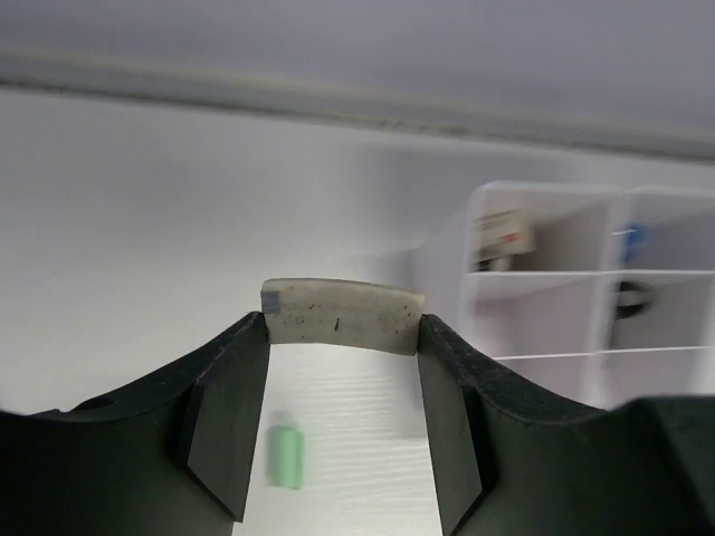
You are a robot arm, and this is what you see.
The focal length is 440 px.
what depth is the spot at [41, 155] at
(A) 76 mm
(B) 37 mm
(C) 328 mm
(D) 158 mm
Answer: C
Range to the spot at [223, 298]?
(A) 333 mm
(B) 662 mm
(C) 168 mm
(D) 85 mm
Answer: A
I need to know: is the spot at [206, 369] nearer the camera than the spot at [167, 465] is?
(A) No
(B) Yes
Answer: A
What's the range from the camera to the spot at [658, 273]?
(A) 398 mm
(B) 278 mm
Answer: B
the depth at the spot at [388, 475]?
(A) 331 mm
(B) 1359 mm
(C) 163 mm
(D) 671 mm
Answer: A
